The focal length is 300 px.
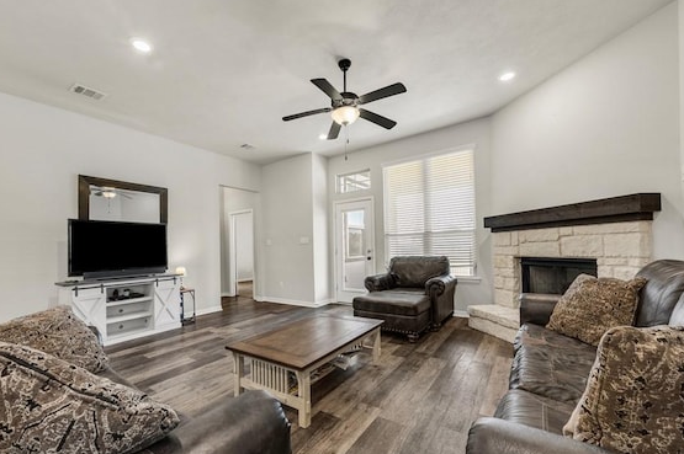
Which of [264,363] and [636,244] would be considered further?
[636,244]

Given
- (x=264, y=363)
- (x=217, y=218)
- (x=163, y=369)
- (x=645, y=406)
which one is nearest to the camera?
(x=645, y=406)

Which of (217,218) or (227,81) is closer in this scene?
(227,81)

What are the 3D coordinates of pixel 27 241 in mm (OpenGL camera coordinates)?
(-3645, -175, -3165)

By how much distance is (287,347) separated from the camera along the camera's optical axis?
209cm

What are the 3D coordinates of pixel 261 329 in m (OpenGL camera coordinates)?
(-1.13, -1.42, -3.97)

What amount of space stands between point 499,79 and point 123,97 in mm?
4268

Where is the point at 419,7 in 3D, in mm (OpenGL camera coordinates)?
(568, 1657, -2384)

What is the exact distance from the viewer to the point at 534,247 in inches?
144

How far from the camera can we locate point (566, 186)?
3.41 meters

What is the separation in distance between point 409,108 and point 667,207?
8.74 feet

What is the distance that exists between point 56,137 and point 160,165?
1253 millimetres

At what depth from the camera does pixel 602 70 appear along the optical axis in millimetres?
3068

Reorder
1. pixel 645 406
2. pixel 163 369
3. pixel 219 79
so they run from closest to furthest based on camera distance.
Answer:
pixel 645 406
pixel 163 369
pixel 219 79

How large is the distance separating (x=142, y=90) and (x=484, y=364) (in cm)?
452

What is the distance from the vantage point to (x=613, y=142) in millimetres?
3003

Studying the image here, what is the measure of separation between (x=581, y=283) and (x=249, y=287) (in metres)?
7.56

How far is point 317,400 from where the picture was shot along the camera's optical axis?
214 cm

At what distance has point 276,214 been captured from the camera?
6095 millimetres

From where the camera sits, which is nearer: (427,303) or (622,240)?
(622,240)

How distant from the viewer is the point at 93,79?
9.67 feet

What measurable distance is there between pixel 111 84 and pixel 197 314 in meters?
3.45

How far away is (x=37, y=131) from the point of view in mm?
3294
